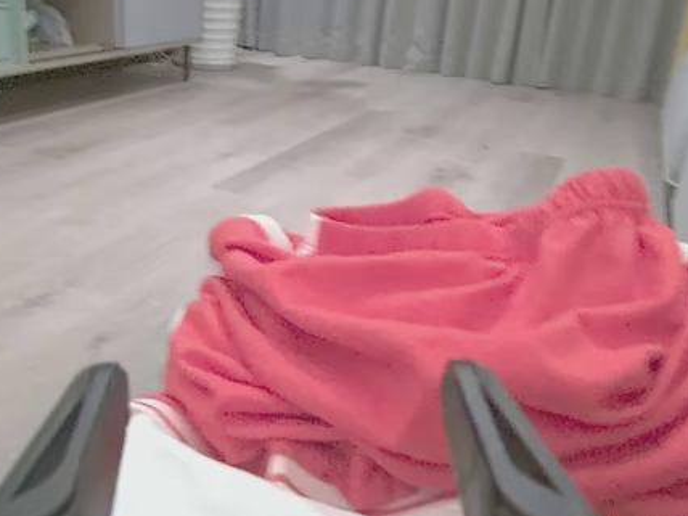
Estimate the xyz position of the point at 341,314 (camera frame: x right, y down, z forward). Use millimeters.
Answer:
(-1, 18, 247)

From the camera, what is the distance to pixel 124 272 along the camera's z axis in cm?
137.2

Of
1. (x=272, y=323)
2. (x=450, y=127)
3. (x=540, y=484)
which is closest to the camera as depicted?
(x=540, y=484)

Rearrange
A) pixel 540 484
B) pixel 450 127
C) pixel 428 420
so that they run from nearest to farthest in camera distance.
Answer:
pixel 540 484
pixel 428 420
pixel 450 127

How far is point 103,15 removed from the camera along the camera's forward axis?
2618 millimetres

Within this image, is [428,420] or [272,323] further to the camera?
[272,323]

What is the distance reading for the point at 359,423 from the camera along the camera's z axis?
22.9cm

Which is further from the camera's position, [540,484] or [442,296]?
[442,296]

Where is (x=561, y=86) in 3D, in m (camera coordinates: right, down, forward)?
(0.981, -0.775, 3.730)

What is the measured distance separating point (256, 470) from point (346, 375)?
44mm

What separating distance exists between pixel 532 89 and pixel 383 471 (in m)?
3.659

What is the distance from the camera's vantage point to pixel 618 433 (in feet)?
0.747

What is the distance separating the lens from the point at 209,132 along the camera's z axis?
2.355m

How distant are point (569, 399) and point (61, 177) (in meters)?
1.790

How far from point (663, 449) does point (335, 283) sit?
0.114 m

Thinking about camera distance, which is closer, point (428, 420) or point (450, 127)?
point (428, 420)

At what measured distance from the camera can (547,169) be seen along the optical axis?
2.286 m

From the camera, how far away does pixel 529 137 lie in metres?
2.687

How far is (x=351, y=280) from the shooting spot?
0.272m

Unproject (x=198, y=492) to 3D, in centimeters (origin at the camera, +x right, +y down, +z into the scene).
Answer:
(-4.3, 7.0, 22.7)

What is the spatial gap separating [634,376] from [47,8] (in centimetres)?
265.7

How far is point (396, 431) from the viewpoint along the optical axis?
222 millimetres
